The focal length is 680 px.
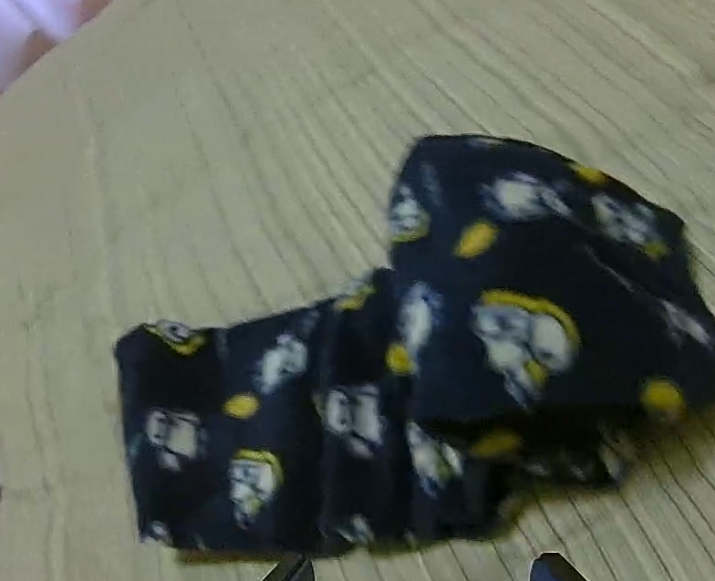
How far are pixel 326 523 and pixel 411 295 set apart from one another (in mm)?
179

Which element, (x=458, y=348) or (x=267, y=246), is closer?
(x=458, y=348)

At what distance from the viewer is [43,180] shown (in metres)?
1.025

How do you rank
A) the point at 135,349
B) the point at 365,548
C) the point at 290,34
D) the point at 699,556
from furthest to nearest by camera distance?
the point at 290,34, the point at 135,349, the point at 365,548, the point at 699,556

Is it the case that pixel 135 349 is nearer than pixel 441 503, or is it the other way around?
pixel 441 503

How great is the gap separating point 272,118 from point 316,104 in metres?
0.060

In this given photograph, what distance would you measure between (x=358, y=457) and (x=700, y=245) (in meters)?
0.308

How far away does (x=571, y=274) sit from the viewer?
0.397 metres

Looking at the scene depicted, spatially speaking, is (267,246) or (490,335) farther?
(267,246)

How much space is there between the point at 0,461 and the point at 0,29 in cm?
148.1

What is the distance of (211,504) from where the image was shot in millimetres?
533

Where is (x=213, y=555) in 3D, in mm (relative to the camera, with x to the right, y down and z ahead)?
(-122, 213, 524)

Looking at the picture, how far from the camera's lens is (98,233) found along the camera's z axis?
0.863 meters

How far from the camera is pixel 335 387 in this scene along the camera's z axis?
51.9 centimetres

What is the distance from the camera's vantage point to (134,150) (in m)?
0.932

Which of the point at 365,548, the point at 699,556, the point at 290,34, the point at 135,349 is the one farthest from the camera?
the point at 290,34

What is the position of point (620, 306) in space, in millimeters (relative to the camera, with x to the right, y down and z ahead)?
(156, 7, 389)

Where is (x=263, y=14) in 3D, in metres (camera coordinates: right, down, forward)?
(-0.149, -0.430, 0.993)

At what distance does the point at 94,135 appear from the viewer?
102.0 cm

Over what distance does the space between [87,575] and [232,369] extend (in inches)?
9.77

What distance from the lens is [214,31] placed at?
1.031m

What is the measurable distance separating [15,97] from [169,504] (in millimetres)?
1160

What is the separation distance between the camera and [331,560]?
470 millimetres
